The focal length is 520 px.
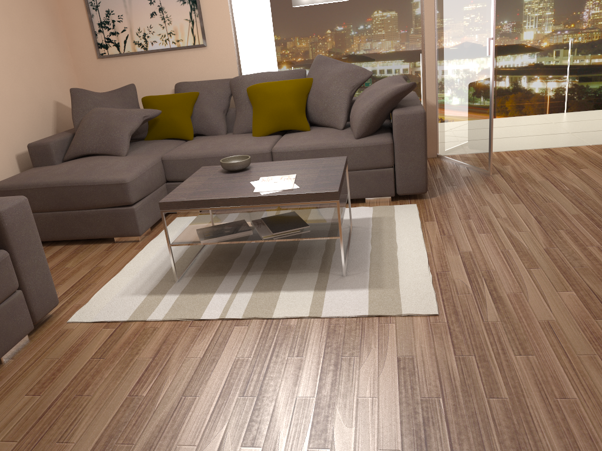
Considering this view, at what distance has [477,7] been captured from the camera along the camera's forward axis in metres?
4.57

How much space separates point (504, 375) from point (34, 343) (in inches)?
95.0

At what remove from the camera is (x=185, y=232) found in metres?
3.50

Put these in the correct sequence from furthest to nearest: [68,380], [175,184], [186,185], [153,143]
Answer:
[153,143] → [175,184] → [186,185] → [68,380]

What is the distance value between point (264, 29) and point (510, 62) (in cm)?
516

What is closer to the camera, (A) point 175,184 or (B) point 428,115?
(A) point 175,184

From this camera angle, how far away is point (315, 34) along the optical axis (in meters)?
5.45

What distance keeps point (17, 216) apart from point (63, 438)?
1.29m

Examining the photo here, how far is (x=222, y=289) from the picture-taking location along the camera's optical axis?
10.6 ft

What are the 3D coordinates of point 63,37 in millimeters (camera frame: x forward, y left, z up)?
(5740, 2612, 2068)

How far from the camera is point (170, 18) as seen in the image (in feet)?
18.2

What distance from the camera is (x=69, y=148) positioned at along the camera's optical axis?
4787 mm

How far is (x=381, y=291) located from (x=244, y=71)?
3576 millimetres

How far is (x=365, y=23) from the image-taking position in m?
5.35

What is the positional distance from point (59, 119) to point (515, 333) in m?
5.05

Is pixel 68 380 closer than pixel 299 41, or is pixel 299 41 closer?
pixel 68 380

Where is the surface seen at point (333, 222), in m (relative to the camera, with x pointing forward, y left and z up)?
(3.37, -0.21, 0.02)

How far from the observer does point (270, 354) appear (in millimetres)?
2524

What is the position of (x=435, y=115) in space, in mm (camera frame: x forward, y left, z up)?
(5542, -1428, 1165)

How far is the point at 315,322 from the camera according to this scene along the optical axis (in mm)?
2763

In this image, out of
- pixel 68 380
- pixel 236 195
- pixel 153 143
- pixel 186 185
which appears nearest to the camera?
pixel 68 380

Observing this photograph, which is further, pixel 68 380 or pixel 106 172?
pixel 106 172

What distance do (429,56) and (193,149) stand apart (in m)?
2.60
